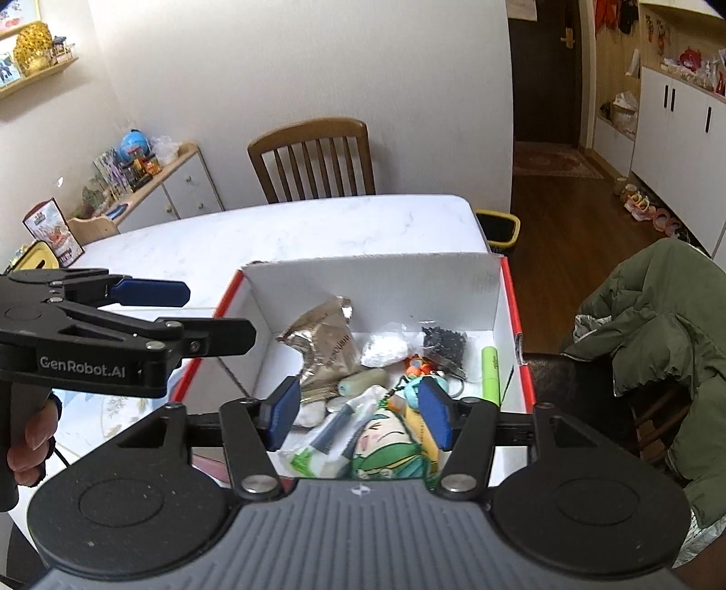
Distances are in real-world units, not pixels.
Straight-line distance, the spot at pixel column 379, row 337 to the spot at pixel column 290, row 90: 110.3 cm.
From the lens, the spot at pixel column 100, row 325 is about 9.9 cm away.
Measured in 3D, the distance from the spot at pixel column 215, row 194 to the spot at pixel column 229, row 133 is 30.2 cm.
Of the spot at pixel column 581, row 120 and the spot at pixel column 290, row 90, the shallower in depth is the spot at pixel column 290, row 90.
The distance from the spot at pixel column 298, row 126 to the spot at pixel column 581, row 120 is 253.4 cm.
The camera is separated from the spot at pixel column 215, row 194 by 138.1 cm.
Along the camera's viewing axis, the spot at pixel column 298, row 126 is 106.5 cm out.
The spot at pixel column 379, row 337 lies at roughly 37.3 cm from the camera.
